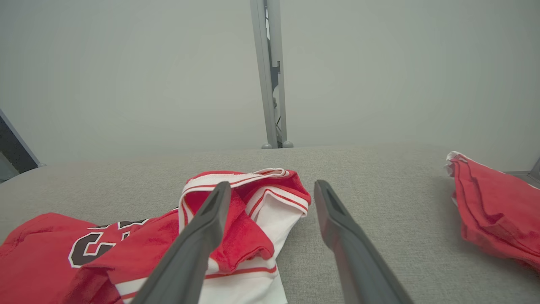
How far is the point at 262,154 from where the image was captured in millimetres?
432

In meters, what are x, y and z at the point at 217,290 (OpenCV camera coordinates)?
(-0.043, 0.100, 0.171)

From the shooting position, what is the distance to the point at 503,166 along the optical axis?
713 mm

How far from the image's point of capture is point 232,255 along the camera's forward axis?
0.556 feet

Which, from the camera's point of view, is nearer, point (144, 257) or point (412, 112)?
point (144, 257)

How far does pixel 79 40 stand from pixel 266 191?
2.612 ft

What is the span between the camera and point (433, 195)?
281 mm

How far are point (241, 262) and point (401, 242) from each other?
17.7 centimetres

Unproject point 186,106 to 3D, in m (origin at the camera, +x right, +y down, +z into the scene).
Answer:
(-0.276, -0.210, 0.691)

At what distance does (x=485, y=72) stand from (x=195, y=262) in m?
0.869

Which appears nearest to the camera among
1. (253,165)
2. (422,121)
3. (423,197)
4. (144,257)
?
(144,257)

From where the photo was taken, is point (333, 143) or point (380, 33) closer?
point (380, 33)

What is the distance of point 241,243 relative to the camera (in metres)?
0.176

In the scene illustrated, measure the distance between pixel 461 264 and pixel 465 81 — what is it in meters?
0.649

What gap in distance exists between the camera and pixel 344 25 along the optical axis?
54.8cm

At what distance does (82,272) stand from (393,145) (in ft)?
1.629

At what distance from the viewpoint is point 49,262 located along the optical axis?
22.1 centimetres

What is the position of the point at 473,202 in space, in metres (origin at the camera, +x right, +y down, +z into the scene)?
(0.216, 0.035, 0.213)

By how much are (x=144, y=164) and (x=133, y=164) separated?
1.20 inches

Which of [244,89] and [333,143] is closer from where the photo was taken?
[244,89]

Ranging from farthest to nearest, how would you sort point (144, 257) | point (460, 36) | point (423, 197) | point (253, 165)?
point (460, 36) → point (253, 165) → point (423, 197) → point (144, 257)

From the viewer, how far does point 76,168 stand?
47.5cm

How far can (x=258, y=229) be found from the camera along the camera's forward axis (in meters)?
0.189
